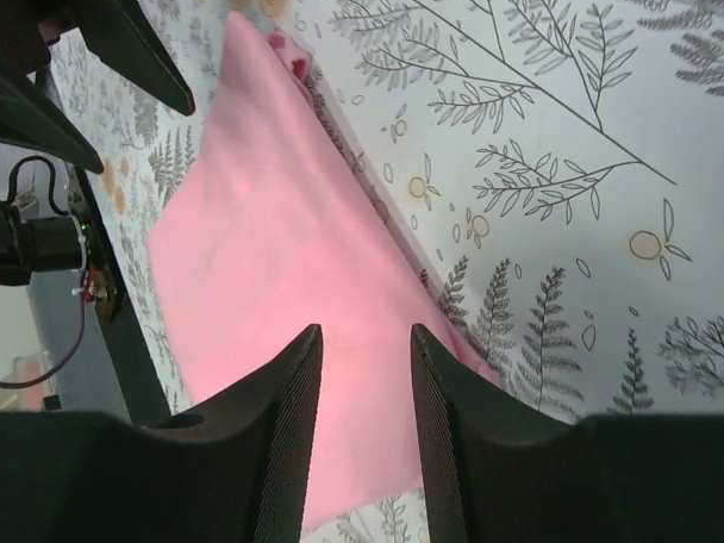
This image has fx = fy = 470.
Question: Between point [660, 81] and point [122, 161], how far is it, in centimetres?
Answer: 46.1

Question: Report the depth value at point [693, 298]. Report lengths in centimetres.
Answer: 12.6

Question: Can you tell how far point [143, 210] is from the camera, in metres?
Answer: 0.427

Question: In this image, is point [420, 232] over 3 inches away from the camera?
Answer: yes

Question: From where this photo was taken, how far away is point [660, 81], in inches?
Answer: 5.0

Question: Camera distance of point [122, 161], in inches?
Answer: 18.0

